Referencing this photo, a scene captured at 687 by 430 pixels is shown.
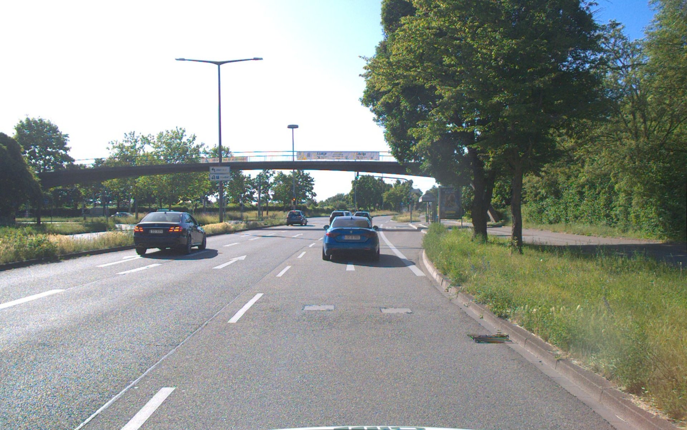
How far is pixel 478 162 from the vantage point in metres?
23.2

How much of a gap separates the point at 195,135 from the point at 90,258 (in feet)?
165

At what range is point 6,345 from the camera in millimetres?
6801

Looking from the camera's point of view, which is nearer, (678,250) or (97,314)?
(97,314)

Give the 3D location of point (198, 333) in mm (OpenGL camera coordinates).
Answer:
(-1985, -1523, -7591)

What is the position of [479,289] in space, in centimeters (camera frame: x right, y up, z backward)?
(229, -130, -1016)

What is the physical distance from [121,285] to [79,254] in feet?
26.9

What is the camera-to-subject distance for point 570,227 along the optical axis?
32835 millimetres

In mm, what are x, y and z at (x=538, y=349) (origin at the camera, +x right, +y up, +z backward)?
(2163, -1504, -6600)

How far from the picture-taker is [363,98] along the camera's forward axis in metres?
24.3

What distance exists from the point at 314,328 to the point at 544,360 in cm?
315

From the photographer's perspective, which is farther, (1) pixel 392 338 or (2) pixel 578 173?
(2) pixel 578 173

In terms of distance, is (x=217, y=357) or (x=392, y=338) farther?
(x=392, y=338)

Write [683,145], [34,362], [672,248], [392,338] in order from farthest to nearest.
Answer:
[683,145], [672,248], [392,338], [34,362]

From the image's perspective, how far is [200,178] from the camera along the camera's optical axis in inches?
2658

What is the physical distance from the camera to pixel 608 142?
2904 centimetres

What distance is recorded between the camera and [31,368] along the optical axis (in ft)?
18.9

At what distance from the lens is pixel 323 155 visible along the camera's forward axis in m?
55.9

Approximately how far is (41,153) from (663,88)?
63.4 m

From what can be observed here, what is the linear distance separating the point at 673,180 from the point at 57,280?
22682 millimetres

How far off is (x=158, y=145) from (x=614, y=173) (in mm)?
50958

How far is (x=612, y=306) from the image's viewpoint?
773 centimetres

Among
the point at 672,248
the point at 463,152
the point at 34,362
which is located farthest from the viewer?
the point at 463,152
